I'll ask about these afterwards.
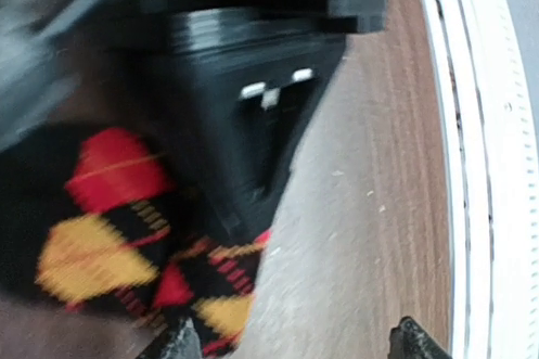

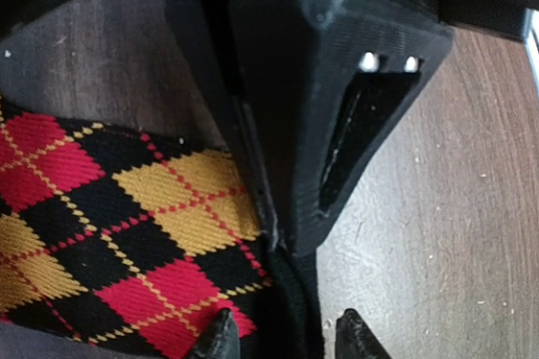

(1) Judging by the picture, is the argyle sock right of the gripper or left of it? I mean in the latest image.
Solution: left
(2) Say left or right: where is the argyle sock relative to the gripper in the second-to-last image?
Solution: left
